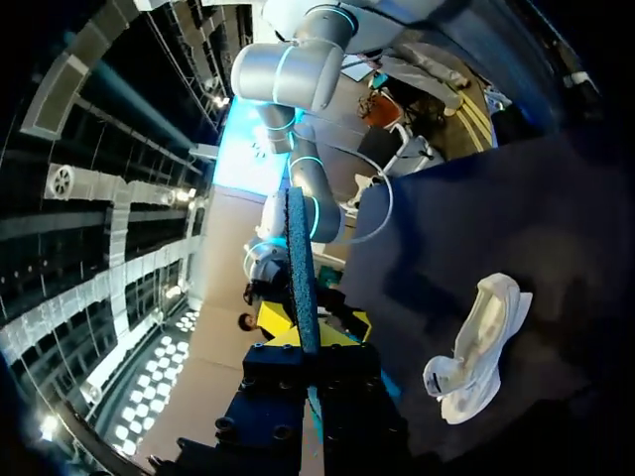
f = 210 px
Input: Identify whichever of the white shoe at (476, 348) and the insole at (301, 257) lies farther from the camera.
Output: white shoe
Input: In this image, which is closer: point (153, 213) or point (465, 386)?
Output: point (465, 386)
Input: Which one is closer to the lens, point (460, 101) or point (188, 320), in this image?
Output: point (460, 101)
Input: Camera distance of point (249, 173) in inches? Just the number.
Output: 68.5
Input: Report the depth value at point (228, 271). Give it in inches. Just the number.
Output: 91.7
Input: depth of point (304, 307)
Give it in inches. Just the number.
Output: 3.2
